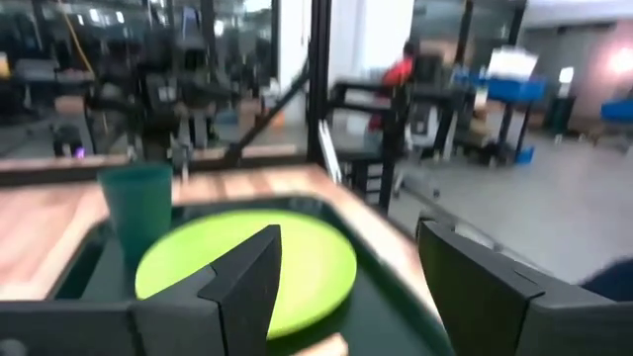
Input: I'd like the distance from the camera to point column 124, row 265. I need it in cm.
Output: 39.5 centimetres
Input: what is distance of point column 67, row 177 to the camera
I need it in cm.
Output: 63.7 centimetres
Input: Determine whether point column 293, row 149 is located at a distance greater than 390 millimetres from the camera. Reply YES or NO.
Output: YES
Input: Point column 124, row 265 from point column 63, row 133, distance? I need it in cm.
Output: 280.3 centimetres
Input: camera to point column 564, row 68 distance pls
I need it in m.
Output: 4.189 metres
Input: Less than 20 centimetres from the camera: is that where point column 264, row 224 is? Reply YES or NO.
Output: NO
